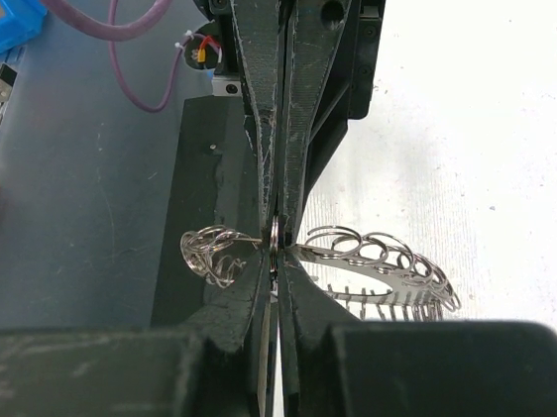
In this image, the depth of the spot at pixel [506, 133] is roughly 416 mm.
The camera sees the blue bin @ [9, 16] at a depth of 669 mm.
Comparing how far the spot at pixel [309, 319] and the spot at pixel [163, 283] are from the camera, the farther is the spot at pixel [163, 283].
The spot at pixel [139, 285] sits 486 mm from the camera.
